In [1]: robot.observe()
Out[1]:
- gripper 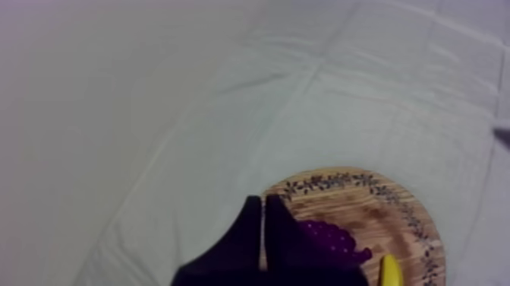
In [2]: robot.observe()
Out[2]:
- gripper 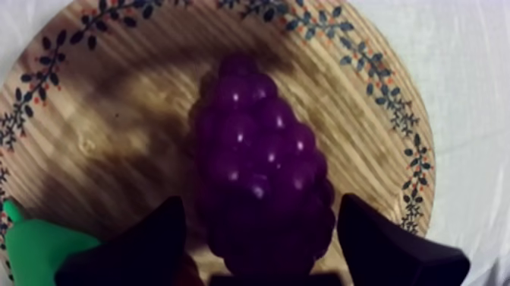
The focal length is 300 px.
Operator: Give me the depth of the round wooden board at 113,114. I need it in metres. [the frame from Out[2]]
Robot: 0.151
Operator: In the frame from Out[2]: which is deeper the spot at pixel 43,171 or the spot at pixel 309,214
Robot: spot at pixel 43,171
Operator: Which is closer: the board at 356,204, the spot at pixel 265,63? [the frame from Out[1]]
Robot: board at 356,204
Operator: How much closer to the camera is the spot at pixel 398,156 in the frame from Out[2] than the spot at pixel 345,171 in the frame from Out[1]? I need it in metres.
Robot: 0.237
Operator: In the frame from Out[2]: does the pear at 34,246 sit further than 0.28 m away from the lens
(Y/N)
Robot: N.
